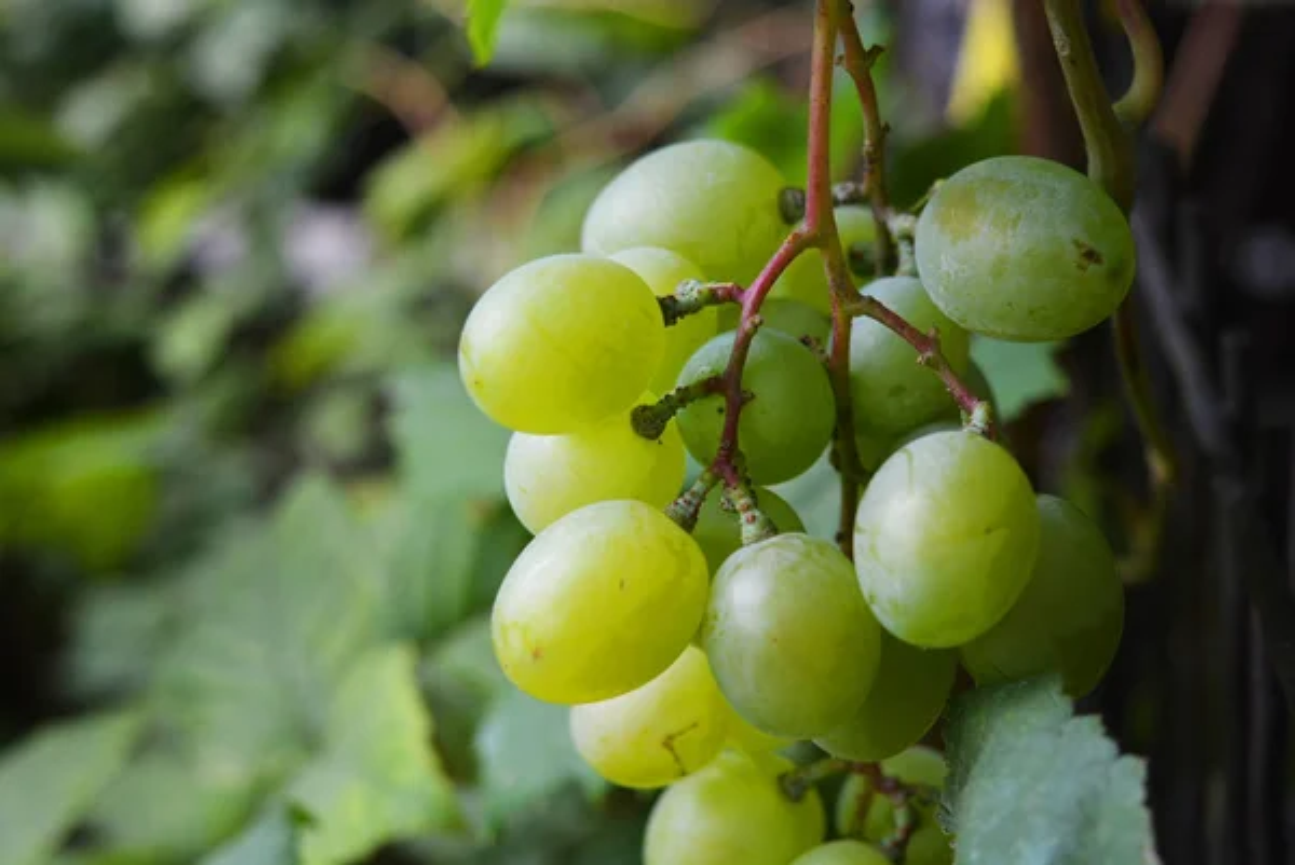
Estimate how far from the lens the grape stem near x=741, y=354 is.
17.3 cm
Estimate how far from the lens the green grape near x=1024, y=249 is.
16.7 cm
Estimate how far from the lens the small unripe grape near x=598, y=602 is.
16.8 cm
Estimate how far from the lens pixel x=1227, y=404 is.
24.6 cm
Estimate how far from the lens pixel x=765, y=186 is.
19.9 cm
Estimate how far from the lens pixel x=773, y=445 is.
17.7 cm
